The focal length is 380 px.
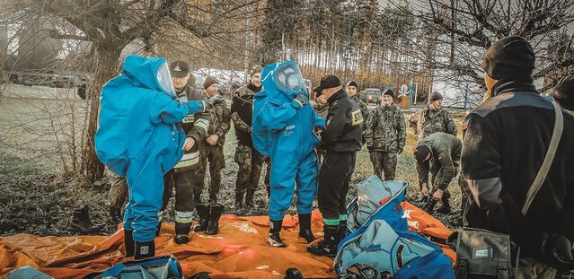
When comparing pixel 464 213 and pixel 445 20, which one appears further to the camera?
pixel 445 20

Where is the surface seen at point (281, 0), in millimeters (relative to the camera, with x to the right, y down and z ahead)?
(-80, -2059, 5566)

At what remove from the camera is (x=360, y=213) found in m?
3.73

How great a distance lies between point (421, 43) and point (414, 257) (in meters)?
3.41

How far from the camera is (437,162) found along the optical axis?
5.79m

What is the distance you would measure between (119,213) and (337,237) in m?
2.66

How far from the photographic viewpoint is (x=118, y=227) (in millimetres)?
4195

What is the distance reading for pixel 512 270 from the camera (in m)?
1.94

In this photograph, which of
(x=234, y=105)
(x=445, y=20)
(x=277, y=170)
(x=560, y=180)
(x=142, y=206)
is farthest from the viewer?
(x=234, y=105)

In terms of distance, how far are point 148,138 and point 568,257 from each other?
9.43ft

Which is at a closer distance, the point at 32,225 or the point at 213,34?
the point at 32,225

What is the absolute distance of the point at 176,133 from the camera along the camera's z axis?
3.35 meters

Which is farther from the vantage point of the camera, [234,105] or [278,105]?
[234,105]

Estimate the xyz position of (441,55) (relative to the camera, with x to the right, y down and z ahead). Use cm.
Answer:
(201, -110, 490)

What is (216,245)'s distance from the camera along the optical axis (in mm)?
3680

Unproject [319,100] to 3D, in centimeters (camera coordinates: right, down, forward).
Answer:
(53, -65, 619)

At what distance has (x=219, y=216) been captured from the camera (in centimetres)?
414

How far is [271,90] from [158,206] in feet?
5.29

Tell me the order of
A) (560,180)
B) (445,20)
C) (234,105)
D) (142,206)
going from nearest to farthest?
(560,180) → (142,206) → (445,20) → (234,105)

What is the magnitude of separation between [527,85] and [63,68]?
5936 mm

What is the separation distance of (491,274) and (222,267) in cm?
204

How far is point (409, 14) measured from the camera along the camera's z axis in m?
4.52

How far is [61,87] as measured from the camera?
19.0 feet
